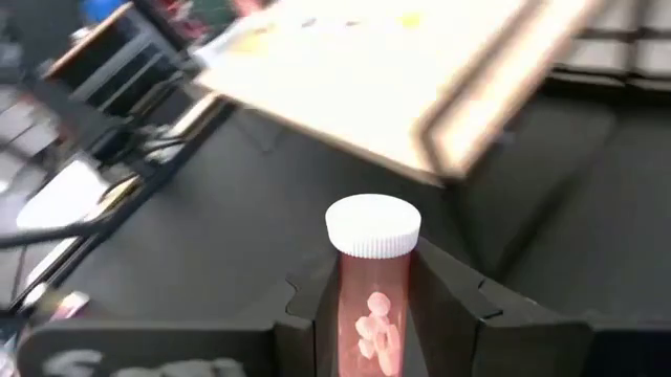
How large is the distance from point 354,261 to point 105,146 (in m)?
0.66

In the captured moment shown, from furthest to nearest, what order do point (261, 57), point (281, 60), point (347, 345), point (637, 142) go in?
point (261, 57) > point (281, 60) > point (637, 142) > point (347, 345)

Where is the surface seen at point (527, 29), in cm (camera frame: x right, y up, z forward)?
(9.9, 8.3, 17.3)

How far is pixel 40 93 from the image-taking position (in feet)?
1.83

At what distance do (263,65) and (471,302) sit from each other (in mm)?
324

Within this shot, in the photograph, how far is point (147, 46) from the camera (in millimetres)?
3412

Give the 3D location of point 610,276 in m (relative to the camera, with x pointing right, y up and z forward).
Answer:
(0.176, -0.056, 0.215)

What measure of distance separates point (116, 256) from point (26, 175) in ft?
7.26

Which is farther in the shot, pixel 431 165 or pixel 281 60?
pixel 281 60

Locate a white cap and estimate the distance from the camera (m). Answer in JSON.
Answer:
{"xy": [373, 226], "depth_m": 0.091}

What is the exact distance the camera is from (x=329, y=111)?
0.23m

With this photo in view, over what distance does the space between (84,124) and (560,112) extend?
70.1cm

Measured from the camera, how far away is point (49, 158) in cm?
223.8

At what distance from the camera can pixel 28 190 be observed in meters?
2.16

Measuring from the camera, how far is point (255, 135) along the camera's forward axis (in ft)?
1.90

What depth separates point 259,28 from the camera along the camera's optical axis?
0.42 metres

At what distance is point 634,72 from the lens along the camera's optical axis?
28.4 cm

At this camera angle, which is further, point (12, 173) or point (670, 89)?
point (12, 173)
